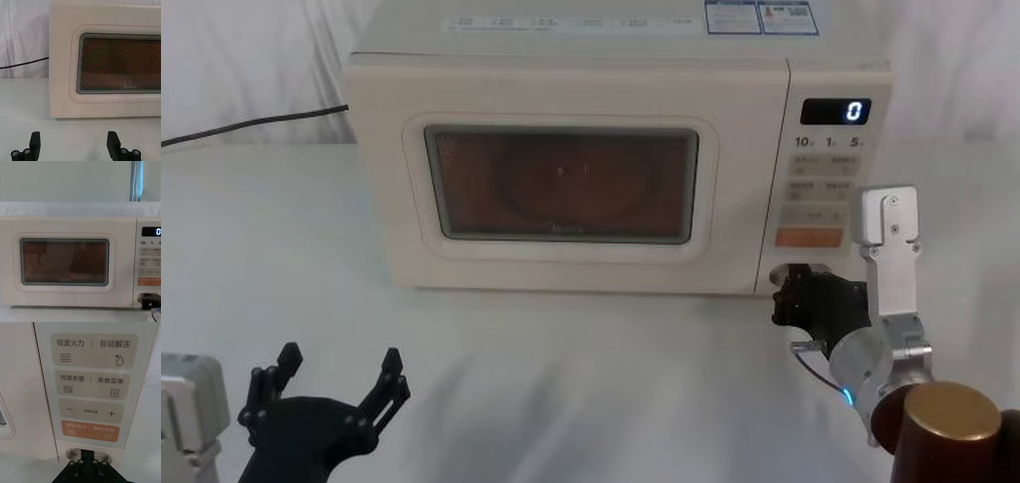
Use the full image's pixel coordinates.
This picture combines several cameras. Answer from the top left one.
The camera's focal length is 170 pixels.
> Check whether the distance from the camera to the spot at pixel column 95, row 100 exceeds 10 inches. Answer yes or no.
yes
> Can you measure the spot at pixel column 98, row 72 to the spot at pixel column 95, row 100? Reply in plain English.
2.4 inches or so.
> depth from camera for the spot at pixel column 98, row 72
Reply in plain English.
I'd estimate 13.8 inches.
